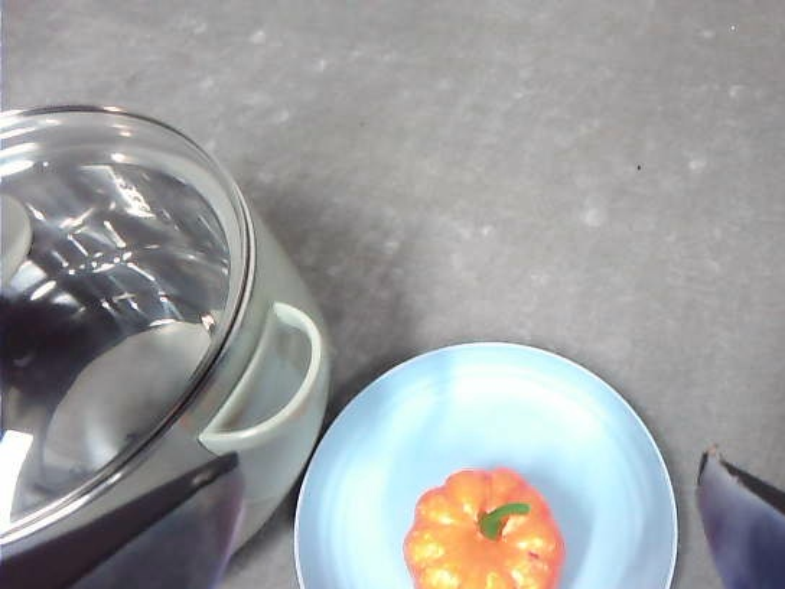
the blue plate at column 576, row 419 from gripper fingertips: 0.254 m
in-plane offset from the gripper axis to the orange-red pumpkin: right 0.005 m, then down 0.126 m
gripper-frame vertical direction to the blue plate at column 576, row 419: down
